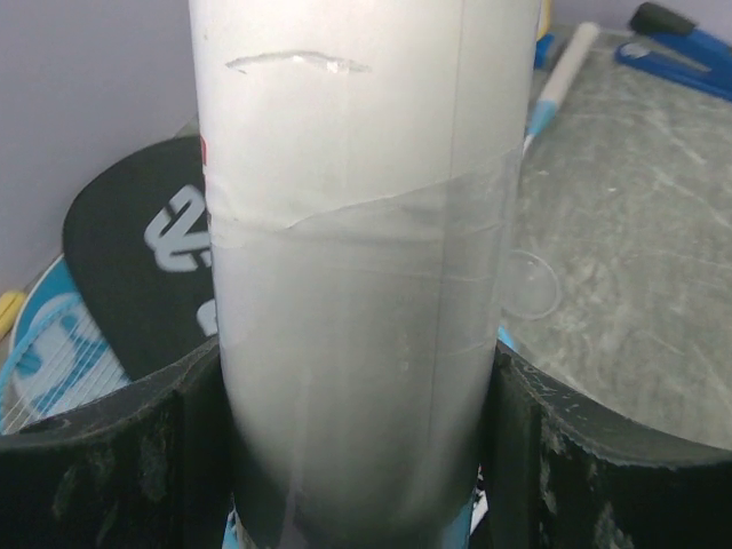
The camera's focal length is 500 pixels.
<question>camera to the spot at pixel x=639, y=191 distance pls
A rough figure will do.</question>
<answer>Around 47 centimetres.</answer>
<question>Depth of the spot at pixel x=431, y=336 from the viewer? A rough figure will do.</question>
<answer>Close to 9 centimetres.</answer>
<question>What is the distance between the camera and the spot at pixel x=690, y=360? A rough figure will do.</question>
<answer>I'd say 37 centimetres.</answer>
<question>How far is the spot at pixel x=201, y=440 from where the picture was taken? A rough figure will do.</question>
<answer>Around 10 centimetres.</answer>
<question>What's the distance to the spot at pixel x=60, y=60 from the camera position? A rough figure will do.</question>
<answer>Its depth is about 47 centimetres.</answer>
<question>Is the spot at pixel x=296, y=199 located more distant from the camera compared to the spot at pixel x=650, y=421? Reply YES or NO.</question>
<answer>NO</answer>
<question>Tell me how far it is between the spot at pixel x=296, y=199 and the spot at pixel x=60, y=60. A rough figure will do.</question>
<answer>It's about 52 centimetres.</answer>
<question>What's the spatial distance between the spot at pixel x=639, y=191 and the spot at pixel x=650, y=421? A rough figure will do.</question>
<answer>It comes to 23 centimetres.</answer>
